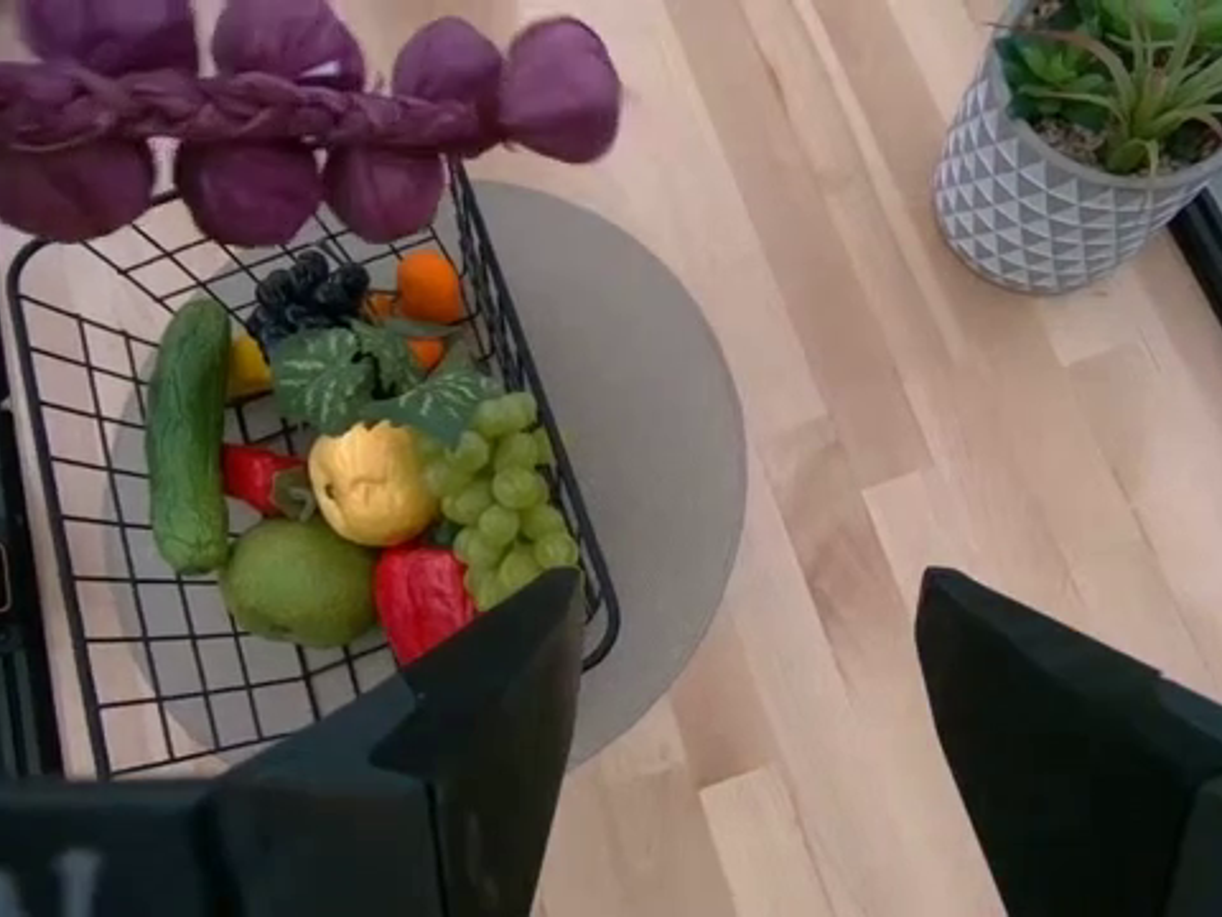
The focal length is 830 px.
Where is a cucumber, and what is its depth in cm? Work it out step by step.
Pixel: (189, 436)
Opposite edges: (145, 433), (221, 435)
Apparent size = sqrt((221 - 145)^2 + (435 - 433)^2) = 76 px
Physical size: about 3.5 cm
Distance = focal length * physical size / apparent size = 830 * 3.5 / 76 = 38.2 cm
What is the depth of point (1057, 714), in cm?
7.1
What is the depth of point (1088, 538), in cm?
44.5
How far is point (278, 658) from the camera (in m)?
0.443
